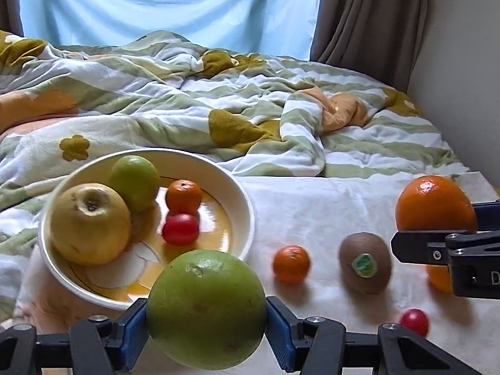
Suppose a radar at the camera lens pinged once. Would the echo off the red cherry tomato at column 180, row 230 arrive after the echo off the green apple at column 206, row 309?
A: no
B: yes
B
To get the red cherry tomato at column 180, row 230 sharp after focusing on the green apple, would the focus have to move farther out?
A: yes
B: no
A
